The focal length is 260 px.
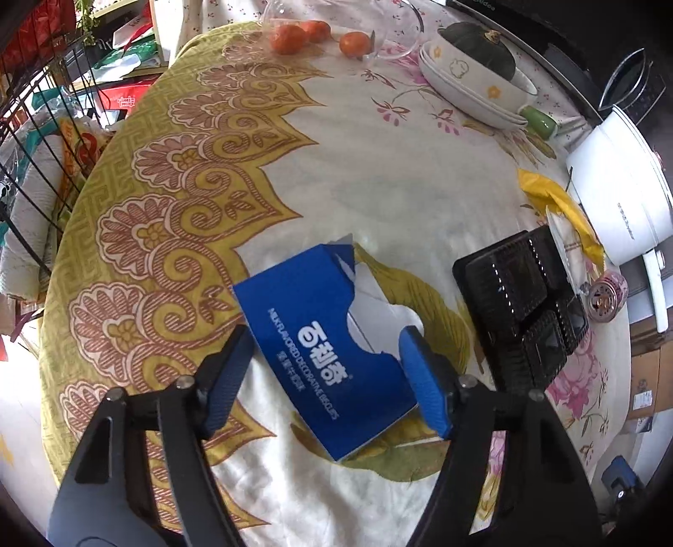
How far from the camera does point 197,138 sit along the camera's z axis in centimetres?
15.6

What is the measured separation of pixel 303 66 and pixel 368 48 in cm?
8.7

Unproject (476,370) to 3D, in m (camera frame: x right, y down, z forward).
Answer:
(0.097, 0.067, 0.134)

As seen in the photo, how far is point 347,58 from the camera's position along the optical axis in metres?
0.235

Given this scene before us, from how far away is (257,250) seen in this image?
0.445 feet

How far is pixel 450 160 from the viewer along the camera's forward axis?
196mm

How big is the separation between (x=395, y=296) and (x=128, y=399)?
0.447ft

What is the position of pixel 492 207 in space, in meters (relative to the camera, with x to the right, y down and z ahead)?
(0.145, -0.050, 0.187)

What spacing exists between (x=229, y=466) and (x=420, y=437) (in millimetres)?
103

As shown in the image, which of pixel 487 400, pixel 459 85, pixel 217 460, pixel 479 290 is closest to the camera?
pixel 487 400

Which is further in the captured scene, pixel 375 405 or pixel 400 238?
pixel 400 238

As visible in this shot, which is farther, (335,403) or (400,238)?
(400,238)

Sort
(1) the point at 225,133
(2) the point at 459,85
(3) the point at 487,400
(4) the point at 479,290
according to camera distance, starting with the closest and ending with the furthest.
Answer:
(3) the point at 487,400
(4) the point at 479,290
(1) the point at 225,133
(2) the point at 459,85

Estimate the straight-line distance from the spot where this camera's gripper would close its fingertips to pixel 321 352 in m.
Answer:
0.026

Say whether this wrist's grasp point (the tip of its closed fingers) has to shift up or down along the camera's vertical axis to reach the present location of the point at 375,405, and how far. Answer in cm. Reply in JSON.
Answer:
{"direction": "down", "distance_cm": 2.7}

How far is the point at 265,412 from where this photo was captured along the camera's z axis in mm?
107

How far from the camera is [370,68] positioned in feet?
0.767

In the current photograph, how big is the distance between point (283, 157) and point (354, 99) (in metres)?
0.105

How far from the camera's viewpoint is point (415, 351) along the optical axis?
9.4 cm

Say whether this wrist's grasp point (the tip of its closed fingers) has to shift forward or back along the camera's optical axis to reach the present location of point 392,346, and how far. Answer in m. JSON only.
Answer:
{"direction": "back", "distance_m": 0.020}

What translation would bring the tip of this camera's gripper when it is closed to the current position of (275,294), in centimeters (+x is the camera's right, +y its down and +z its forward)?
(-2.2, -2.2, -1.9)

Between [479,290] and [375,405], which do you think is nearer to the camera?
[375,405]

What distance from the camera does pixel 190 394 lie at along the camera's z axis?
0.219 ft

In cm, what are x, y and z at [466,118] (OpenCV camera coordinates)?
(16.5, -17.1, 23.4)

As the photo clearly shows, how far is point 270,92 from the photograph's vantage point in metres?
0.186

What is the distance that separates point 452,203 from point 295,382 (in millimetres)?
164

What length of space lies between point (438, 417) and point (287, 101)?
0.757ft
